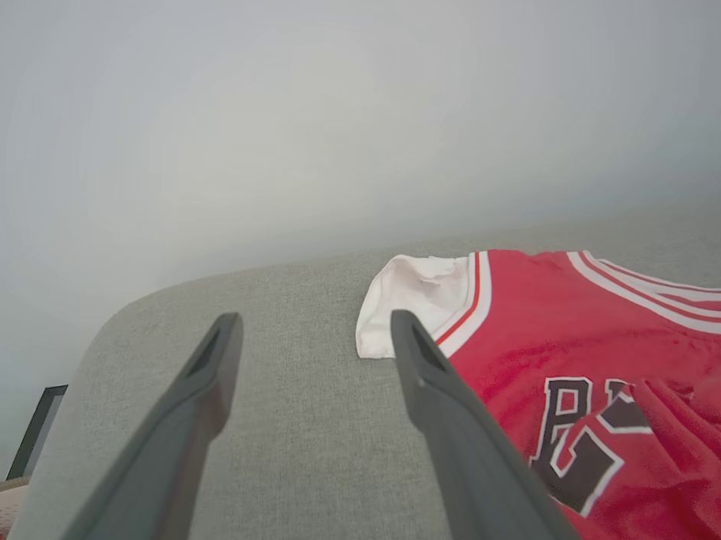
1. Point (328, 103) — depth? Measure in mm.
The camera is 369 mm from point (328, 103).
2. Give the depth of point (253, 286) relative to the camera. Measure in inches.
Roughly 15.1 in from the viewpoint.
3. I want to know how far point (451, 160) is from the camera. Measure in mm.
Somewhere near 432 mm.
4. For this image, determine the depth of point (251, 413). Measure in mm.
Estimated at 281 mm.
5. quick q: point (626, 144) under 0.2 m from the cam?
no
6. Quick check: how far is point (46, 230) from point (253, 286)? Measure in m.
It's about 0.295 m.
